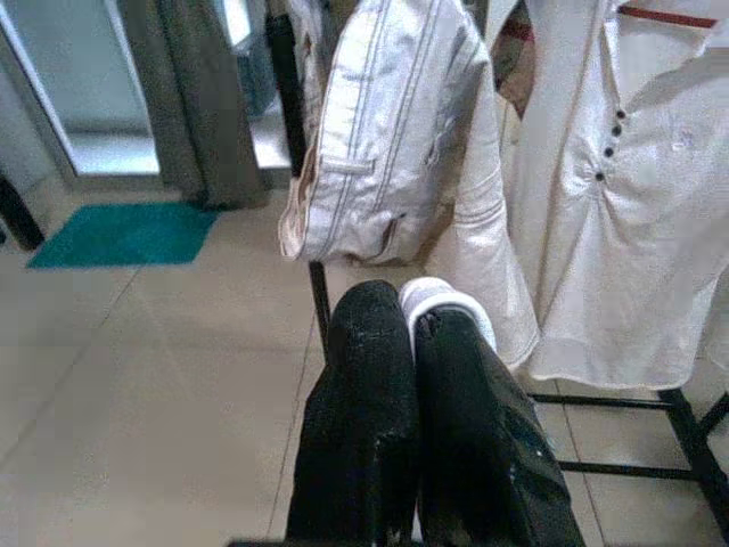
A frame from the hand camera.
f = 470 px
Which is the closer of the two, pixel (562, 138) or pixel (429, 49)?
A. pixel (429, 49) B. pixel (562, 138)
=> A.
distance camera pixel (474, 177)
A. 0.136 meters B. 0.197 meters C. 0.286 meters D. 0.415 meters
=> D.
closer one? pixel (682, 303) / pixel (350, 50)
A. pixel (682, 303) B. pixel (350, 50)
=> B.
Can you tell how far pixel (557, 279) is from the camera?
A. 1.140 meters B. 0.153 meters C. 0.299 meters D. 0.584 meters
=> D.
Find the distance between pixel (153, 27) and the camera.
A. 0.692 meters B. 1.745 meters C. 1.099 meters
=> C.
